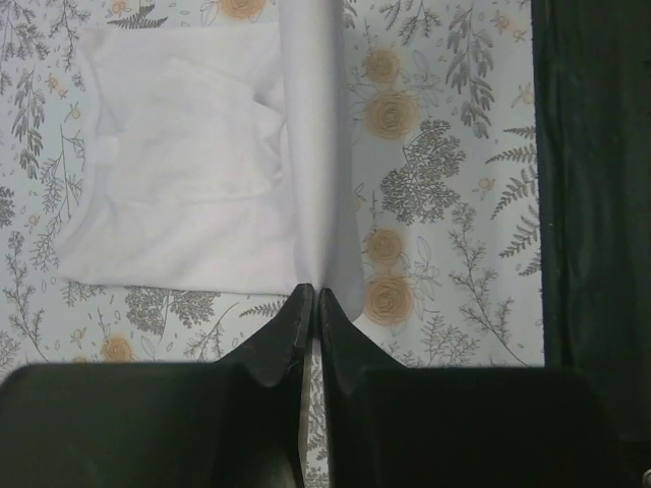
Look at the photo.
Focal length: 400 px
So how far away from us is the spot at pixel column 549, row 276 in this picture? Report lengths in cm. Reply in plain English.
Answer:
The spot at pixel column 549, row 276 sits 29.1cm from the camera.
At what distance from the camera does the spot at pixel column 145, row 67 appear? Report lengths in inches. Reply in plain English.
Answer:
The camera sees the spot at pixel column 145, row 67 at a depth of 14.1in.
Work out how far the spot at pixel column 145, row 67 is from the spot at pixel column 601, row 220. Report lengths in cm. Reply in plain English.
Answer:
Taking depth into account, the spot at pixel column 145, row 67 and the spot at pixel column 601, row 220 are 39.7cm apart.
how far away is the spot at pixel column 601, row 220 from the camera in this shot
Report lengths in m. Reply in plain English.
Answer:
In camera coordinates, the spot at pixel column 601, row 220 has a depth of 0.287m.
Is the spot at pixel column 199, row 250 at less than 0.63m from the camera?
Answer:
yep
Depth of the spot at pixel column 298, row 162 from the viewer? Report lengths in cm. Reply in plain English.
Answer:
The spot at pixel column 298, row 162 sits 15.5cm from the camera.
